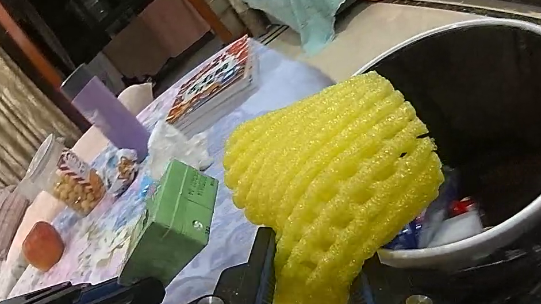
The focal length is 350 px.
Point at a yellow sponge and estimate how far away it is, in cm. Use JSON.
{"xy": [338, 168], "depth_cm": 10.7}
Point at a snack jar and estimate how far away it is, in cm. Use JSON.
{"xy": [58, 173], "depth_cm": 51.0}
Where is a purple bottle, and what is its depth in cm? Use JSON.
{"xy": [87, 90], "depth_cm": 48.2}
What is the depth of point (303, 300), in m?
0.100
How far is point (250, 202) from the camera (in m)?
0.126
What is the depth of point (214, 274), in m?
0.253
